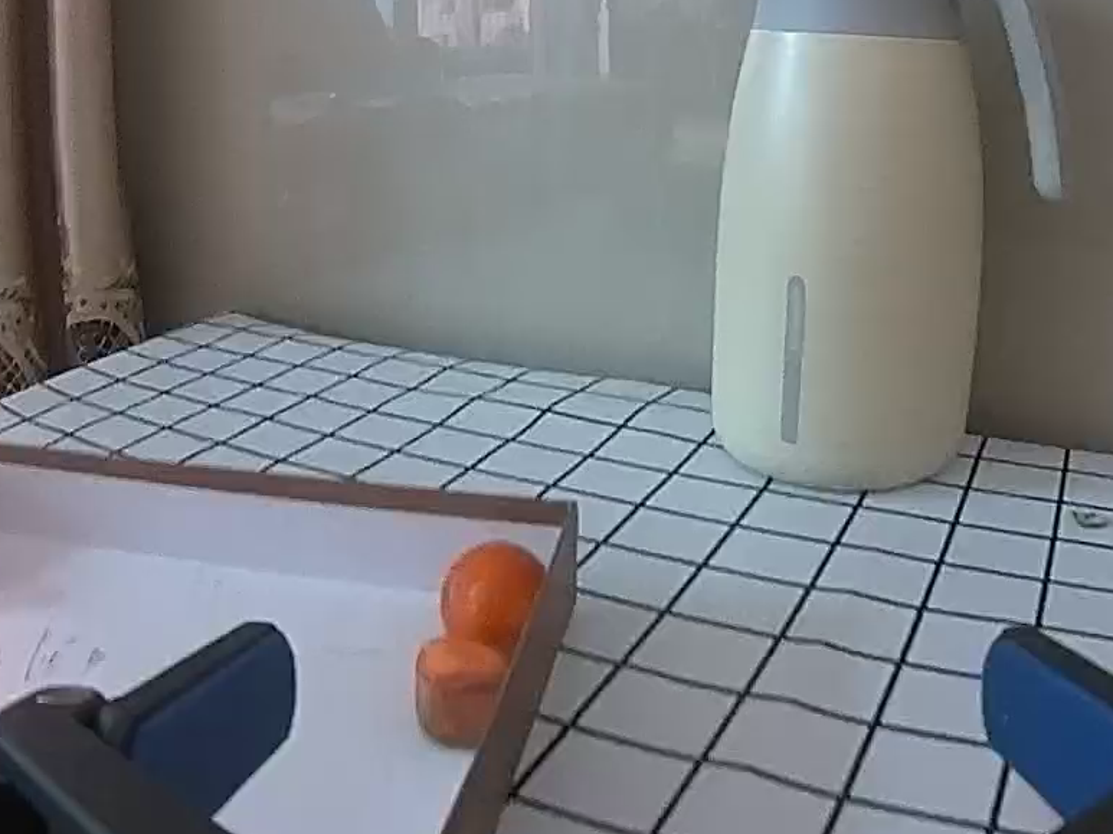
Prompt: If the robot kept only the right half of the image, would the part of the box located at x=113, y=568 still be visible?
A: no B: yes
Response: A

Prompt: Which vertical line of a 3x3 composition grid lies farther from the box located at x=113, y=568: right or left?
A: left B: right
Response: B

